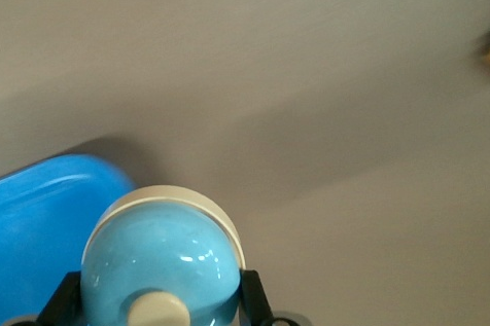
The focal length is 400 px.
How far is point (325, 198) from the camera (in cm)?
26.7
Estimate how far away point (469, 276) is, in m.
0.28
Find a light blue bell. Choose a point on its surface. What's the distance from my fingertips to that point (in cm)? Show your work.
Where the fingertips would meet: pixel (161, 288), depth ≈ 16.4 cm
Light blue bell: pixel (162, 286), depth ≈ 12.4 cm
Ahead = object depth − fingertip depth = 12.4 − 16.4 = -4.0 cm
Right of the fingertips ≈ 0.3 cm
Down from the fingertips ≈ -1.5 cm
Total distance = √(ahead² + right² + down²) = √((-4.0)² + 0.3² + (-1.5)²) = 4.3 cm
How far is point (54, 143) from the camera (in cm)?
25.7
